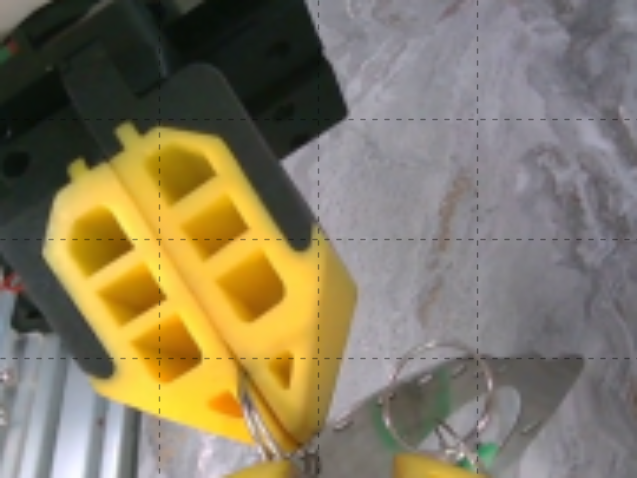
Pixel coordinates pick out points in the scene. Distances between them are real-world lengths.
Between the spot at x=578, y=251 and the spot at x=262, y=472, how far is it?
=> approx 0.295 metres
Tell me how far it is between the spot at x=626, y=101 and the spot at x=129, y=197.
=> About 0.394 metres.
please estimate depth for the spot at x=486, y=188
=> Roughly 0.370 metres.
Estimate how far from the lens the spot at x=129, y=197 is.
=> Close to 0.103 metres.
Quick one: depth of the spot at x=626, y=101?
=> Maybe 0.394 metres.
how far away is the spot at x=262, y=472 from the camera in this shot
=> It's roughly 0.082 metres from the lens.
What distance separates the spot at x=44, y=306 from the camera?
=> Maybe 0.105 metres.
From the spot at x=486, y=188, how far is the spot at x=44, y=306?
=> About 0.314 metres apart.
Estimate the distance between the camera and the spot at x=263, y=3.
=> 0.133 metres.
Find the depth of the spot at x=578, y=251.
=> I'd estimate 0.328 metres.
